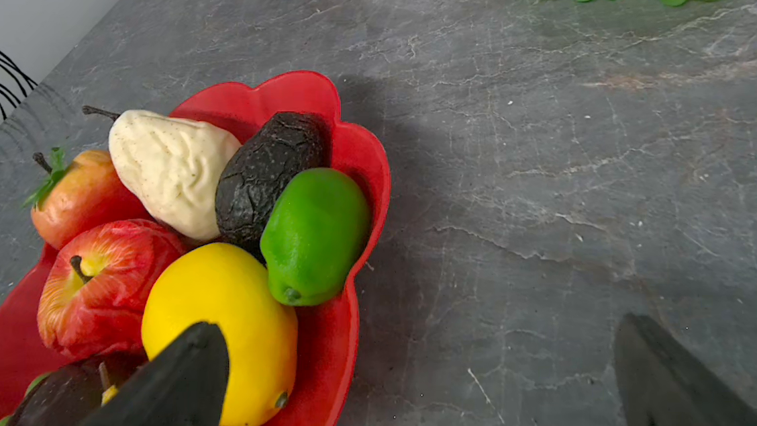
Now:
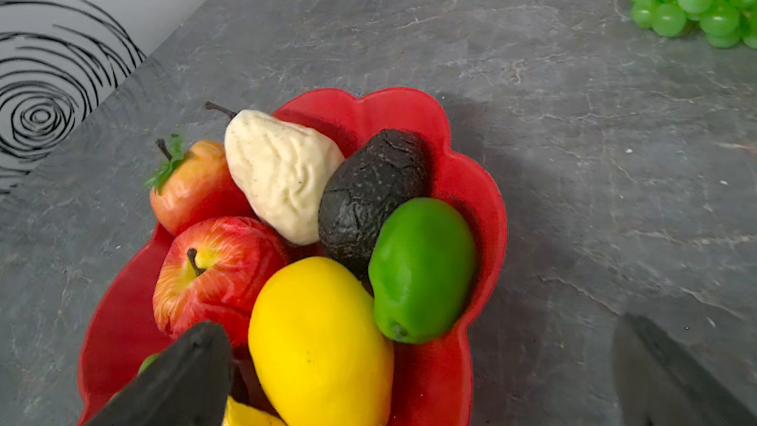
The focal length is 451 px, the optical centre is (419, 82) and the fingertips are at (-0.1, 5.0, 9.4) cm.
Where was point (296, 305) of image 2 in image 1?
[188, 290]
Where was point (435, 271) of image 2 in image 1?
[323, 231]
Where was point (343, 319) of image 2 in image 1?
[238, 295]
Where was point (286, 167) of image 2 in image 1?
[177, 162]
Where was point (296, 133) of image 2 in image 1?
[187, 127]
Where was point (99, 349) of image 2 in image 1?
out of view
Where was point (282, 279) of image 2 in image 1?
[175, 269]
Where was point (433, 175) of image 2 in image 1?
[329, 149]
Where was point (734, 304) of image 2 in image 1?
[597, 219]
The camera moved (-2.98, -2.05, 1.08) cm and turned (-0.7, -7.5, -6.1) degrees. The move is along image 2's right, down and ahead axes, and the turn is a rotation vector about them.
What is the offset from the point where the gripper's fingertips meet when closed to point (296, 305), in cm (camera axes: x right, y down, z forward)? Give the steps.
In image 1: (188, 290)
Lens distortion: small
Corrected for the turn = (188, 290) rotated by (0.7, 7.5, 6.1) degrees = (240, 251)
Parallax in x = 240 − 296 = -56 px
Pixels from centre = 240 − 419 = -179 px
Depth = (focal length × move right − pixels from centre × move ahead) ÷ parallax = (451 × (-2.98) − (-179) × 1.08) ÷ (-56) = (-1343.98 − (-193.32)) ÷ (-56) = -1150.66 ÷ (-56) = 20.5 cm
Right of the camera ≈ -5.6 cm
Down from the camera ≈ 9.5 cm
From the fingertips = (right, down, depth) − fingertips = (-5.6, 9.5, 20.5) − (-0.1, 5.0, 9.4) = (-5.5, 4.5, 11.1) cm
If I closed now, would that point be between the fingertips? no
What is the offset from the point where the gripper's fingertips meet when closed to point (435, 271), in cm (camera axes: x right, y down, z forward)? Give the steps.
In image 1: (323, 231)
Lens distortion: small
Corrected for the turn = (323, 231) rotated by (0.7, 7.5, 6.1) degrees = (369, 214)
Parallax in x = 369 − 435 = -66 px
Pixels from centre = 369 − 419 = -50 px
Depth = (focal length × move right − pixels from centre × move ahead) ÷ parallax = (451 × (-2.98) − (-50) × 1.08) ÷ (-66) = (-1343.98 − (-54)) ÷ (-66) = -1289.98 ÷ (-66) = 19.5 cm
Right of the camera ≈ 0.7 cm
Down from the camera ≈ 7.6 cm
From the fingertips = (right, down, depth) − fingertips = (0.7, 7.6, 19.5) − (-0.1, 5.0, 9.4) = (0.8, 2.6, 10.1) cm
If I closed now, would that point be between the fingertips? no
